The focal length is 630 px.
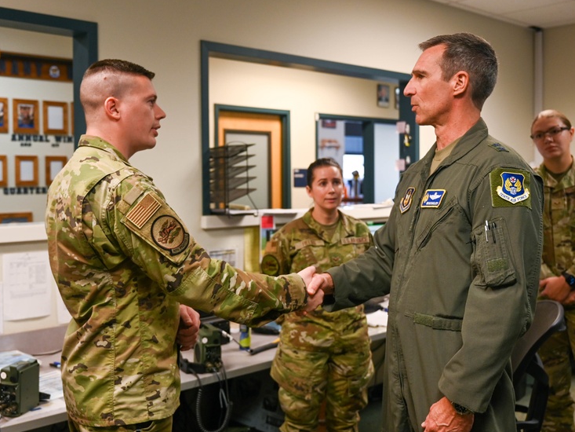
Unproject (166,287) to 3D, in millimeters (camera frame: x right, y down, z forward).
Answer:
(-312, 185, 1619)

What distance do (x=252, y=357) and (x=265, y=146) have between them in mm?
3439

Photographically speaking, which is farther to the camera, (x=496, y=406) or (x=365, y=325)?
(x=365, y=325)

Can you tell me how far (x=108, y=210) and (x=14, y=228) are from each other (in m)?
1.29

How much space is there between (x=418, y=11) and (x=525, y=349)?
2.84m

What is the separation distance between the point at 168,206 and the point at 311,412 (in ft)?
4.72

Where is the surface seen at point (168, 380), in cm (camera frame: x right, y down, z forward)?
(-33, 45, 173)

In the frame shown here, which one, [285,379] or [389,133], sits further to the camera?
[389,133]

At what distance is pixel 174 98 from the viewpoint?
3.14 metres

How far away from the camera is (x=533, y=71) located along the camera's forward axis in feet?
17.9

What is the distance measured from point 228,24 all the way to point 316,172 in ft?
3.40

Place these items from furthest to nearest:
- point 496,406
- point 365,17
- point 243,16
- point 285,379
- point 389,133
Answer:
point 389,133 → point 365,17 → point 243,16 → point 285,379 → point 496,406

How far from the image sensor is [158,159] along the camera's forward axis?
308 centimetres

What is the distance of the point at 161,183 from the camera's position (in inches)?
122

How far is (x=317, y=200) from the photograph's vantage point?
9.44 ft

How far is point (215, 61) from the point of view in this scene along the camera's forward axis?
18.2 feet

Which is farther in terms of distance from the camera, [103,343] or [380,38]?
[380,38]

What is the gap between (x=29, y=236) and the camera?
2.71 m

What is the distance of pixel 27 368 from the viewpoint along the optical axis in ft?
6.82

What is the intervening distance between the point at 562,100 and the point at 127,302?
15.7 ft

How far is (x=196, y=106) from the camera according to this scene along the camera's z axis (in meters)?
3.23

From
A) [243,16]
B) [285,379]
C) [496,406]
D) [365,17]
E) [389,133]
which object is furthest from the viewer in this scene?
[389,133]

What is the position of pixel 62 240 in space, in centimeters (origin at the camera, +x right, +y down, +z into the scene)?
(-60, 7, 166)
